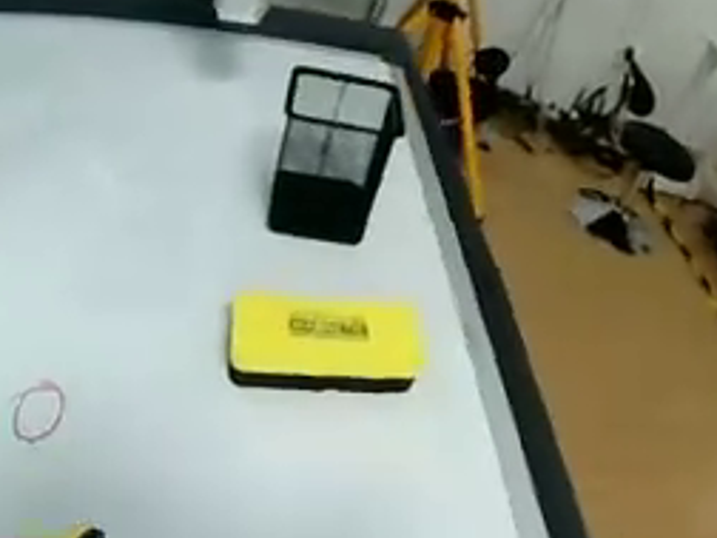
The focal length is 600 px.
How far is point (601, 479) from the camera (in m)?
1.345
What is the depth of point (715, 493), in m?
1.414
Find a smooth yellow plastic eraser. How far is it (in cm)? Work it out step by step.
Pixel: (288, 340)
Edges: (232, 338), (422, 351)
Size in pixels = √((422 − 232)² + (351 − 338)²) = 190 px
True size ≈ 10.7 cm
Distance from the camera = focal length × true size / size in pixels = 600 × 10.7 / 190 = 33.8 cm
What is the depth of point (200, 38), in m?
0.601
